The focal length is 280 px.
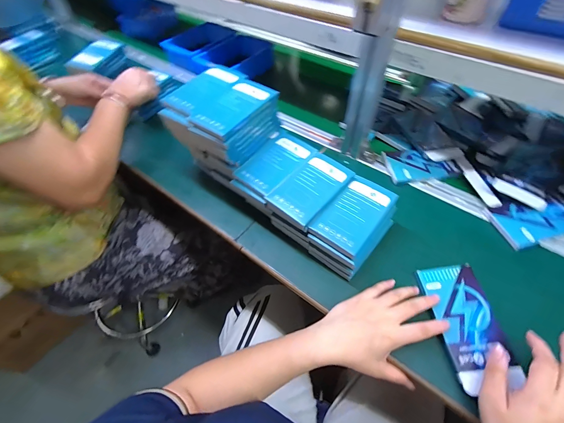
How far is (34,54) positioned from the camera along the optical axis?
0.869 metres

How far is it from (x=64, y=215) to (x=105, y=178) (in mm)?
139

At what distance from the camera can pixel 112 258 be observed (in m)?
0.614

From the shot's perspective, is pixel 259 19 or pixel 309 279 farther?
pixel 259 19

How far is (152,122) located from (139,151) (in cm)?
7.9

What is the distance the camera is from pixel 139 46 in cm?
94.1

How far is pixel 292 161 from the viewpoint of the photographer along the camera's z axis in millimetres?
468

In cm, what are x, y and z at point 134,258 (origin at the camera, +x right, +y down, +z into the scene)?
(-33.5, 10.6, 62.8)

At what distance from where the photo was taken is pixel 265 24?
1059mm

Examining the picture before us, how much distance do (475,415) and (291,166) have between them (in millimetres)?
389

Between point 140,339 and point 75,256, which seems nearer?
point 75,256

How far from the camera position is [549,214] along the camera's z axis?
1.509ft

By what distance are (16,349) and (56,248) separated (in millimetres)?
677

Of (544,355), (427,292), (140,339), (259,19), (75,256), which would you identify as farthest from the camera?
(259,19)

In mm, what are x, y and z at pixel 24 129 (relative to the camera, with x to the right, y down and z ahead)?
(-344, -110, 363)

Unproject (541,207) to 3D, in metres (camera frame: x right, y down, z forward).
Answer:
(0.412, -0.007, 0.458)

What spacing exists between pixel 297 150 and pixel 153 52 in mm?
825

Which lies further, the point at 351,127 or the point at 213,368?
the point at 351,127

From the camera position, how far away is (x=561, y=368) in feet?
1.002

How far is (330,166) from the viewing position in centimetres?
45.6

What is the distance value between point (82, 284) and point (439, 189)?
0.758m

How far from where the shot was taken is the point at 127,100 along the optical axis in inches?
21.79

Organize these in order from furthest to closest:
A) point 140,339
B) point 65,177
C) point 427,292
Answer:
point 140,339 > point 65,177 > point 427,292
